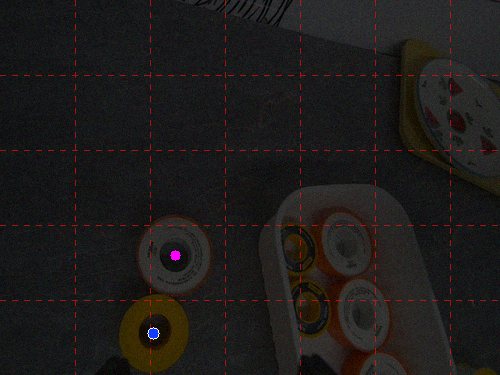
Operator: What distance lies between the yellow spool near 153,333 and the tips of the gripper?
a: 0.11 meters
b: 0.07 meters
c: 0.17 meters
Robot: c
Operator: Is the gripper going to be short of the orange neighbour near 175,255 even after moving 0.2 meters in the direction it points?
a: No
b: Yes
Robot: a
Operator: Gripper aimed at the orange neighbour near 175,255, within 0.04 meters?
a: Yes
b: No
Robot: b
